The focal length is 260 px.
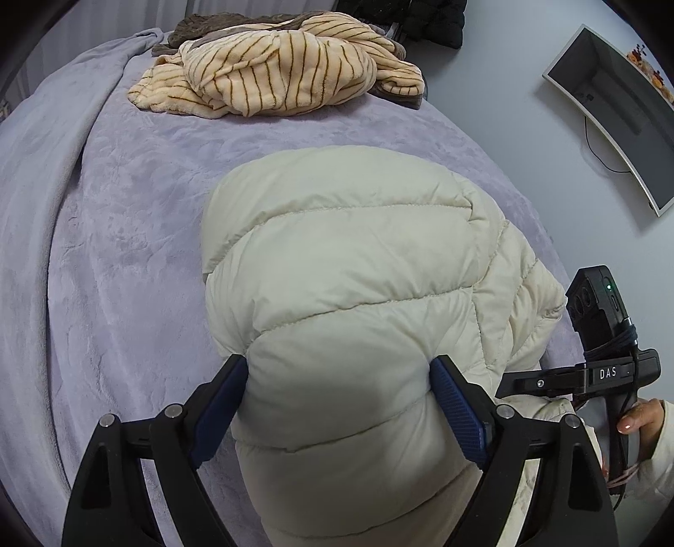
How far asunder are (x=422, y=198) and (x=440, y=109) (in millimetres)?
1589

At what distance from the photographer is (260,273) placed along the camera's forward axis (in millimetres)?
101

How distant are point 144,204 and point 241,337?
183 mm

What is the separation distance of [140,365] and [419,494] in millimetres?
182

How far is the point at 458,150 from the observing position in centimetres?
37.9

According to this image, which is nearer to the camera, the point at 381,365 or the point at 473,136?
the point at 381,365

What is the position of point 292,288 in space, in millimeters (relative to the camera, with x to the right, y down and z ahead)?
(-17, 0, 96)

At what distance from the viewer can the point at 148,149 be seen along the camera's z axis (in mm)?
209

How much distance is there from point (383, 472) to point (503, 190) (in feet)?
1.399

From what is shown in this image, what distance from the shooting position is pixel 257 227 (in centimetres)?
11.2

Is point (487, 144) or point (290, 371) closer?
point (290, 371)

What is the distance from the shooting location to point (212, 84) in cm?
22.5

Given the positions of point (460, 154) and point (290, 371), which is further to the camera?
point (460, 154)

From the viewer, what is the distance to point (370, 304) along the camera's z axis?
0.327ft

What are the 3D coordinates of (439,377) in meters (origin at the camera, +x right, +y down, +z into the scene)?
(0.042, 0.037, 0.097)

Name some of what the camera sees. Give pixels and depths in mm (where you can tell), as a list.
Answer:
- monitor (619, 113)
- lilac bedspread (126, 219): 169 mm
- dark jacket (421, 21)
- cream puffer jacket (358, 274): 99 mm

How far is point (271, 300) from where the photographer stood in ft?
0.315

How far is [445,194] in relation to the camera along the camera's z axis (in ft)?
0.421
